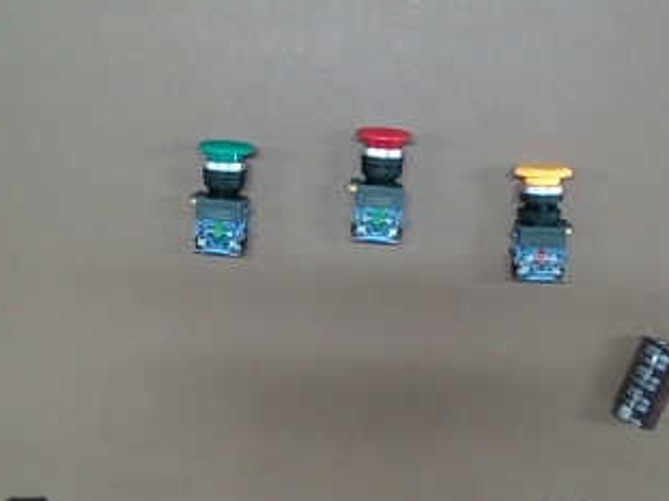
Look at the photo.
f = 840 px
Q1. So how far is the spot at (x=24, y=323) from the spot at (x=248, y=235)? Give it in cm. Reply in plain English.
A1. From the spot at (x=24, y=323) to the spot at (x=248, y=235) it is 18.2 centimetres.

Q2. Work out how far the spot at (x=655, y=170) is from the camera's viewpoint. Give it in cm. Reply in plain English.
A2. In this image, the depth of the spot at (x=655, y=170) is roughly 58.3 centimetres.

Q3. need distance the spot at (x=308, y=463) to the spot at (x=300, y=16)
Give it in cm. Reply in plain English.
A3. The spot at (x=308, y=463) and the spot at (x=300, y=16) are 32.9 centimetres apart.

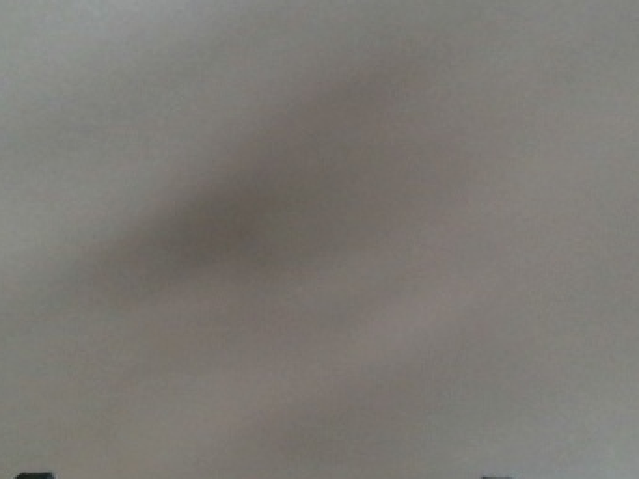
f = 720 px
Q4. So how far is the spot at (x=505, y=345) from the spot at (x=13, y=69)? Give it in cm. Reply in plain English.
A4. From the spot at (x=505, y=345) to the spot at (x=13, y=69) it is 25.6 centimetres.

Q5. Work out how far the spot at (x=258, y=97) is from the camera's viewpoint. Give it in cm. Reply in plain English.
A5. In this image, the depth of the spot at (x=258, y=97) is roughly 30.2 centimetres.

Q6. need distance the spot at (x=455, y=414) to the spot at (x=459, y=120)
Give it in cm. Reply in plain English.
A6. The spot at (x=455, y=414) and the spot at (x=459, y=120) are 15.3 centimetres apart.

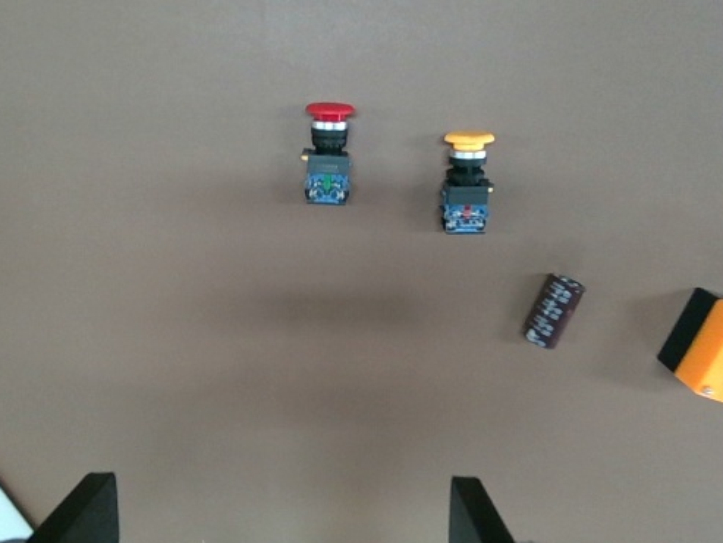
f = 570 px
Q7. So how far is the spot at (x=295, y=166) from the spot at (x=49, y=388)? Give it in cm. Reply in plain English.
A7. From the spot at (x=295, y=166) to the spot at (x=49, y=388) it is 32.9 centimetres.

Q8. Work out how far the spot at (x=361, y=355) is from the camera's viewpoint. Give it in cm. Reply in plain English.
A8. In this image, the depth of the spot at (x=361, y=355) is roughly 53.6 centimetres.

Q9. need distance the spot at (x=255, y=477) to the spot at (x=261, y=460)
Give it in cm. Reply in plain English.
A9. The spot at (x=255, y=477) and the spot at (x=261, y=460) are 2.3 centimetres apart.

